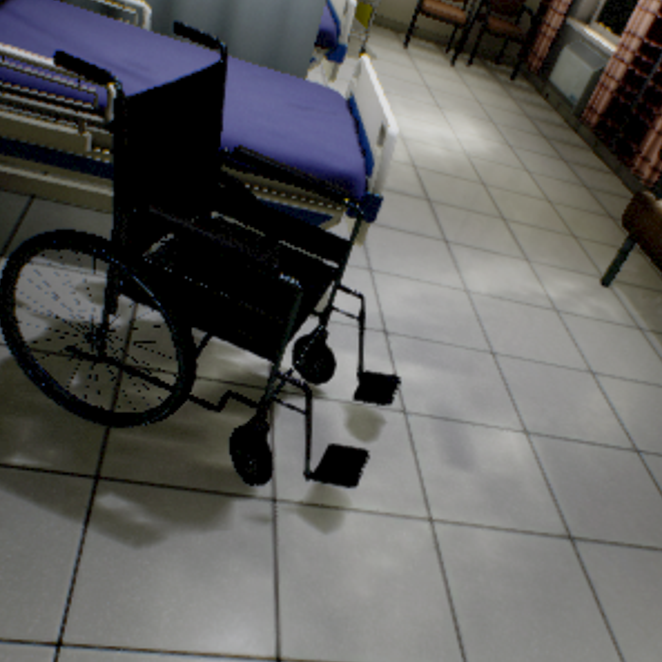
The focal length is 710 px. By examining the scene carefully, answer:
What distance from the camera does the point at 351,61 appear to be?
6.41m

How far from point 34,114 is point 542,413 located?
215cm

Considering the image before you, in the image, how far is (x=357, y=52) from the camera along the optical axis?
674cm

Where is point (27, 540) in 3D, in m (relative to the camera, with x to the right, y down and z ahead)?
(-0.75, 0.52, 1.74)

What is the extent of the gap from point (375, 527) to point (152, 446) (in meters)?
0.71

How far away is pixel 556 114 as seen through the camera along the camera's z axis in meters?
7.10

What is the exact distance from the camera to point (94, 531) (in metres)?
1.81

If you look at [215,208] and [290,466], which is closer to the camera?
[290,466]

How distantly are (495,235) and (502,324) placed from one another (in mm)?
1011

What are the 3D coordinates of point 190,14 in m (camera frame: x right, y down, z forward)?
(-0.71, -1.59, 3.76)

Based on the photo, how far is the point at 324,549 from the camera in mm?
1973

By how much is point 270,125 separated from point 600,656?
2.10 m

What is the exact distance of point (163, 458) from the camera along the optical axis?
208cm

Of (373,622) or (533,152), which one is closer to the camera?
(373,622)

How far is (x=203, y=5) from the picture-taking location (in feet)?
12.3

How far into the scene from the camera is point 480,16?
25.4 ft

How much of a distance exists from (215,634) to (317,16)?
321cm

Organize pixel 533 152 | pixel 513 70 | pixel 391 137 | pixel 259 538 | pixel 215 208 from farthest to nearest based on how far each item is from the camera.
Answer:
pixel 513 70, pixel 533 152, pixel 391 137, pixel 215 208, pixel 259 538

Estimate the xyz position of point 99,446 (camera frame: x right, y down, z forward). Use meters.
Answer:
(-0.67, 0.34, 2.05)

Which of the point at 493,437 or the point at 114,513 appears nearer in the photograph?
the point at 114,513

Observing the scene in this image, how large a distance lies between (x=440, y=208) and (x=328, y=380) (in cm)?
209

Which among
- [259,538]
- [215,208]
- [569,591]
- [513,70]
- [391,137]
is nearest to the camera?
[259,538]

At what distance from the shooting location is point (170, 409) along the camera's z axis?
6.46ft
